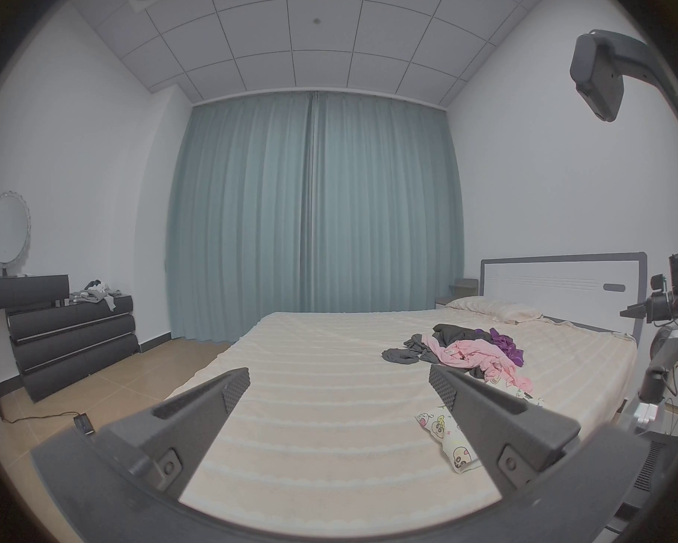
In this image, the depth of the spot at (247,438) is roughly 0.295 m.
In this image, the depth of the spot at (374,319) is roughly 1.328 m.
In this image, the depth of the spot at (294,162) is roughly 1.799 m.
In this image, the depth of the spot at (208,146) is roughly 1.697 m.
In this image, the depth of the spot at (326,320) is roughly 1.320 m.
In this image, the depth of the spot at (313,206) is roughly 1.806 m.
